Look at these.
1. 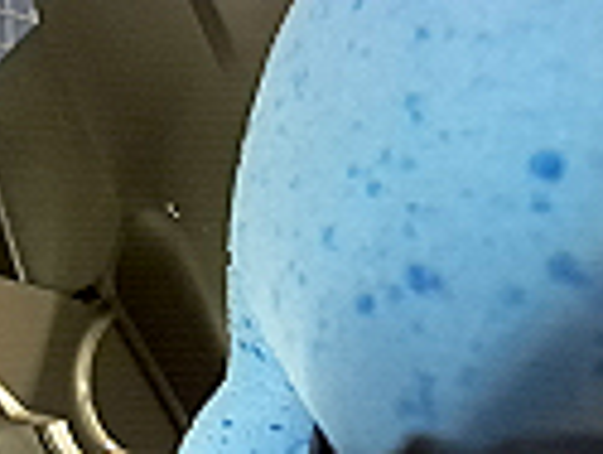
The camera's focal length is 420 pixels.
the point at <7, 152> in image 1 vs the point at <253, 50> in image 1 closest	the point at <253, 50> in image 1
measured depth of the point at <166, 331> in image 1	27.9 centimeters
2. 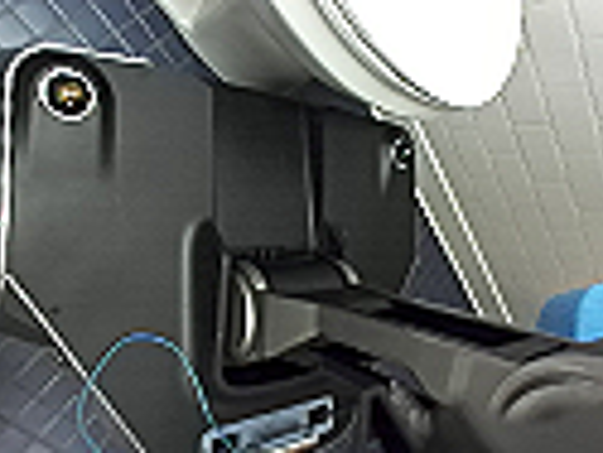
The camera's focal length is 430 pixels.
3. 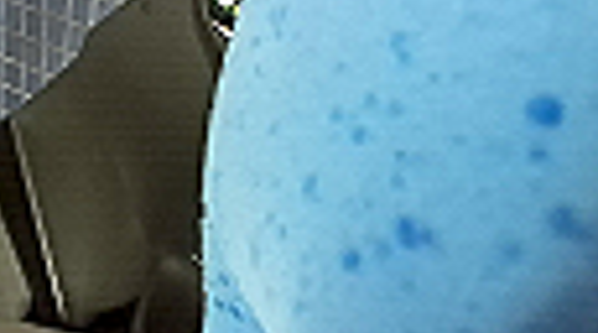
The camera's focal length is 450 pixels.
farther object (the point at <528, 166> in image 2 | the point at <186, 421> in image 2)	the point at <528, 166> in image 2
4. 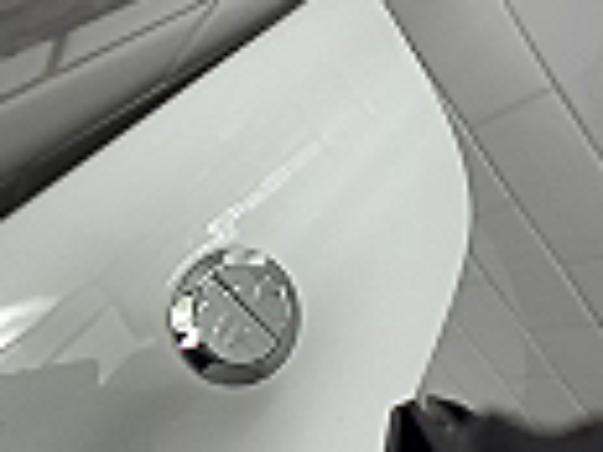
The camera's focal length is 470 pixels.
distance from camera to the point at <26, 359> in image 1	23.8 centimeters
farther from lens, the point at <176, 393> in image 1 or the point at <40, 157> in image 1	the point at <40, 157> in image 1
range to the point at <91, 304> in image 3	45.8 centimeters
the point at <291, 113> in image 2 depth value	70.4 centimeters
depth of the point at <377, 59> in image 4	30.4 centimeters
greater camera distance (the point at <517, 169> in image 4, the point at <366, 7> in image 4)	the point at <517, 169> in image 4
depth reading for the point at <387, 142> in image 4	29.4 centimeters
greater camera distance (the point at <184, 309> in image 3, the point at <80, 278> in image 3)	the point at <80, 278> in image 3
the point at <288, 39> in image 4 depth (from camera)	27.1 centimeters
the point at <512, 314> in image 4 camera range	47.3 centimeters
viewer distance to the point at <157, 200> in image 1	29.4 centimeters
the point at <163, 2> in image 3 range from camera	30.2 centimeters
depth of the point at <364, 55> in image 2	50.5 centimeters
